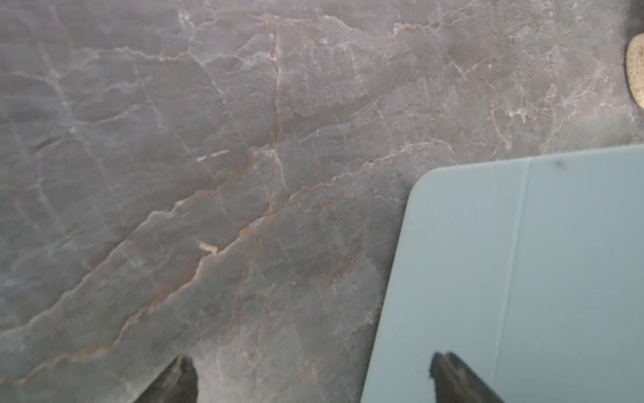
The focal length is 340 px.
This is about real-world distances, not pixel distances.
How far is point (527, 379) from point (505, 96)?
162mm

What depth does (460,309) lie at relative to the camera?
119mm

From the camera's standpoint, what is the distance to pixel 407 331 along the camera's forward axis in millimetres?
135

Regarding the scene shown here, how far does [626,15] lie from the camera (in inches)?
11.71

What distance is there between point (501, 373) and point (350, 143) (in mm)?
93

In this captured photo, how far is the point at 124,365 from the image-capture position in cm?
10.5

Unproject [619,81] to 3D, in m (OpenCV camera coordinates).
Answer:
(0.253, -0.096, 0.285)

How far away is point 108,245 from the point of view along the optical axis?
103 millimetres

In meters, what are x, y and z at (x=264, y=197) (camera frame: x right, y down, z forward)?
(-0.022, -0.002, 0.127)

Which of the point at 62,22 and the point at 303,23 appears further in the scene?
the point at 303,23

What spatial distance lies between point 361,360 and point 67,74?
0.15 metres

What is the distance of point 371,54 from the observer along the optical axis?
154 mm

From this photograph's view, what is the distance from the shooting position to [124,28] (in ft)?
0.34

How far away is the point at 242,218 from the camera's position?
0.405 ft

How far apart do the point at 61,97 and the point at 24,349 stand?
0.07m

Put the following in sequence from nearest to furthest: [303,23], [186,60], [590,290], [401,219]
1. [590,290]
2. [186,60]
3. [303,23]
4. [401,219]

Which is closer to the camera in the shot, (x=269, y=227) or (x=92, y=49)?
(x=92, y=49)

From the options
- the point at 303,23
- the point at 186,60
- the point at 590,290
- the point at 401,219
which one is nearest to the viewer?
the point at 590,290

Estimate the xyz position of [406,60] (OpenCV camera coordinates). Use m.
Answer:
(0.042, -0.066, 0.164)

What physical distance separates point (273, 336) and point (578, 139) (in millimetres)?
256

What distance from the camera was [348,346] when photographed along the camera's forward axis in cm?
14.5

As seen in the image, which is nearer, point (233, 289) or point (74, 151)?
point (74, 151)

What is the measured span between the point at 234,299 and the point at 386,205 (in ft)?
0.25
